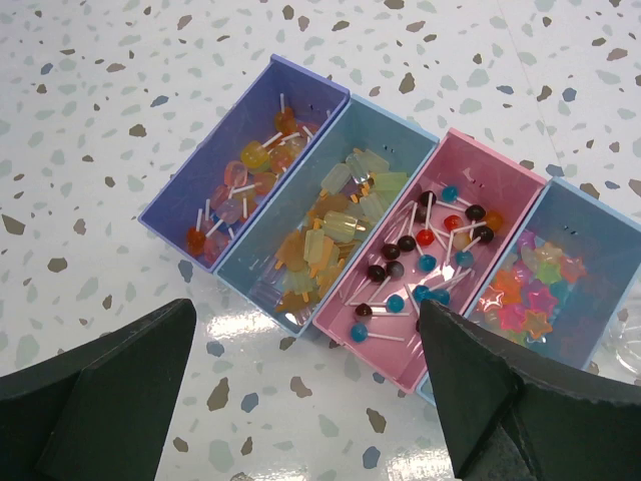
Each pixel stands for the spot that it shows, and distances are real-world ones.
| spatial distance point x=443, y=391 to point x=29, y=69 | 53.2 centimetres |
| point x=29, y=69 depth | 42.6 centimetres |
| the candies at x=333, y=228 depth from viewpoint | 32.0 centimetres |
